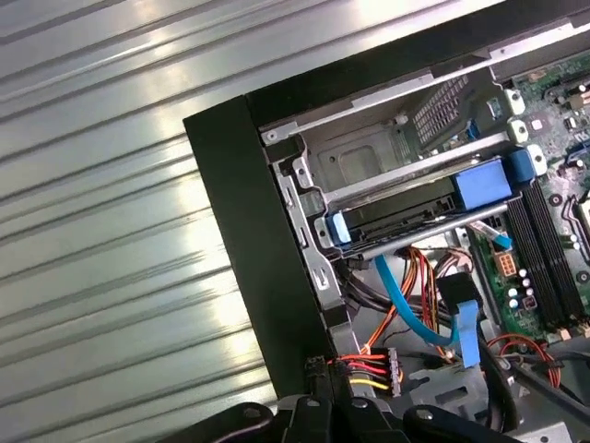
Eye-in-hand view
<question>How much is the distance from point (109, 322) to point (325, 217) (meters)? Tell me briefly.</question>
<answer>~0.29 meters</answer>
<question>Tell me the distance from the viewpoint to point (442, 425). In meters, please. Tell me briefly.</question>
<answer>Around 0.10 meters.</answer>
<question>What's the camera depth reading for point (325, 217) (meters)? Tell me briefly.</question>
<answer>0.21 meters.</answer>
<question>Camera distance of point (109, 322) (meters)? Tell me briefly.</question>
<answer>Approximately 0.37 meters.</answer>
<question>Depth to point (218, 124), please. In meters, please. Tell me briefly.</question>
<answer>Approximately 0.19 meters.</answer>
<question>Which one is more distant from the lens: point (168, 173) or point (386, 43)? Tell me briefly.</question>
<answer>Point (168, 173), it's more distant.</answer>
